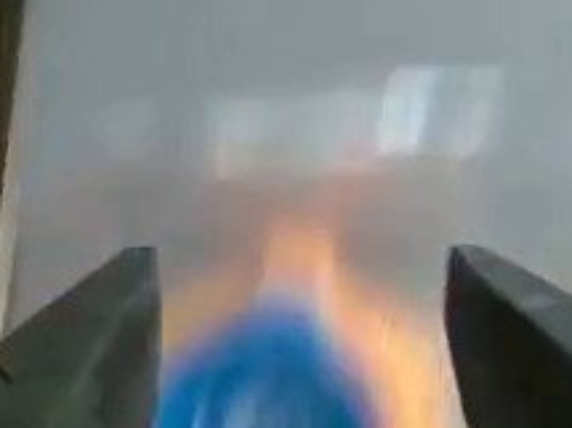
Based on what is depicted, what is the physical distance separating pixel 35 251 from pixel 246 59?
0.323 feet

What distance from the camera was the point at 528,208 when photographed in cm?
29.1

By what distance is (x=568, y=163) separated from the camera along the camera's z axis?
294 mm

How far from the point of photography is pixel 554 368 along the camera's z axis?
0.263ft

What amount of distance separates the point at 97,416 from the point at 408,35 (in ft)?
0.82

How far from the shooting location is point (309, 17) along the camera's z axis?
0.31 meters

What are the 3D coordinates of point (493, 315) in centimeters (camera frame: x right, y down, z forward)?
(2.1, 1.0, 9.3)

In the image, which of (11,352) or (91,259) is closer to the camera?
(11,352)

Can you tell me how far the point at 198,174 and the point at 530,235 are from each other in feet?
0.37

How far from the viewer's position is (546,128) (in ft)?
0.98

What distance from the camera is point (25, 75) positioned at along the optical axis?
0.31m

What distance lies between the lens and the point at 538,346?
0.08 meters

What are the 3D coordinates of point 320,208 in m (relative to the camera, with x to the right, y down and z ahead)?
(0.011, -0.002, 0.293)

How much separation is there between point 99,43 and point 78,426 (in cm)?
25.5

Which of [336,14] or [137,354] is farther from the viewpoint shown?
[336,14]

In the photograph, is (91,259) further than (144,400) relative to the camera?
Yes

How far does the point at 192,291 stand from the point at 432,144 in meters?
0.09

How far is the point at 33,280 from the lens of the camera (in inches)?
11.40

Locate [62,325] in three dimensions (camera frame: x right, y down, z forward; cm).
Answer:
(-2.1, 1.1, 8.3)

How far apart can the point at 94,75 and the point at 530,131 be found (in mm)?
153

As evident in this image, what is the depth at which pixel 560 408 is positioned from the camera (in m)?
0.08
